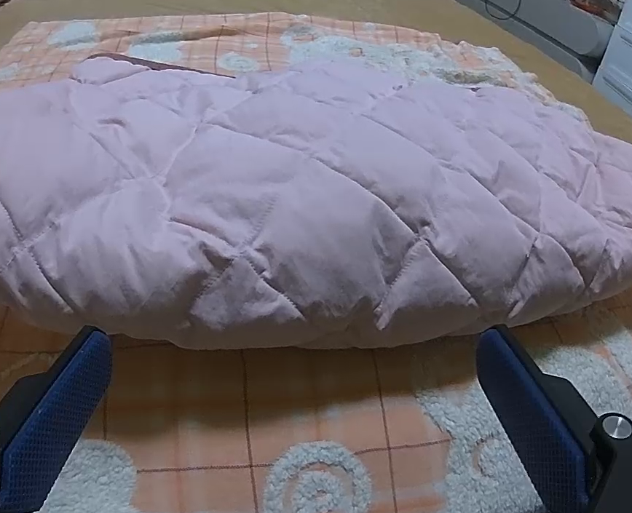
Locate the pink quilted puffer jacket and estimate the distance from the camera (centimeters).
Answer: (293, 197), 22 centimetres
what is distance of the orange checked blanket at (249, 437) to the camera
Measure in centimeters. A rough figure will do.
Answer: Approx. 24 centimetres
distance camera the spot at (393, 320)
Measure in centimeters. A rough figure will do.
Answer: Approx. 24 centimetres
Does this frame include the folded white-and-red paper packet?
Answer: No
